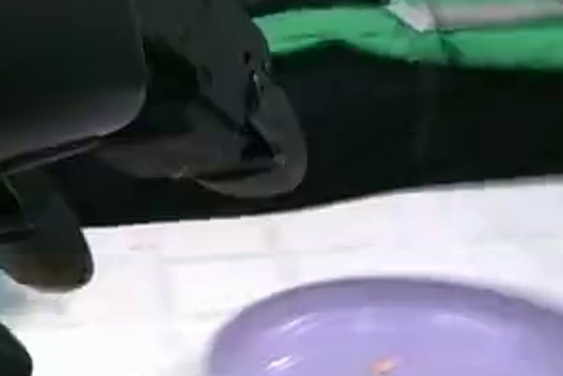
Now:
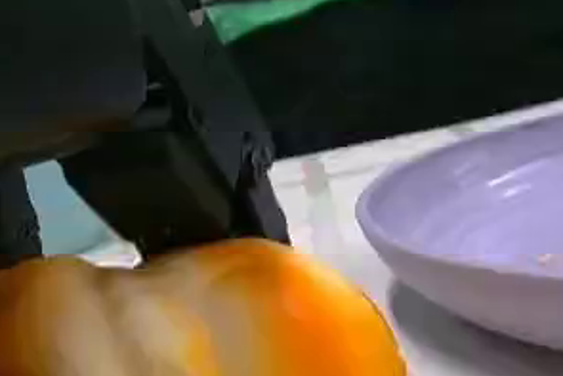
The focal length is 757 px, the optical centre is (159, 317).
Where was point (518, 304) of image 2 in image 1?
out of view
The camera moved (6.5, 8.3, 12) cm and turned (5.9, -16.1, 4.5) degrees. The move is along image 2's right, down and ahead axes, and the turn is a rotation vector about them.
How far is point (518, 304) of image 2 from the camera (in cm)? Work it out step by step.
Match in image 1: out of view, so can't triangulate
Estimated depth ≈ 15.3 cm
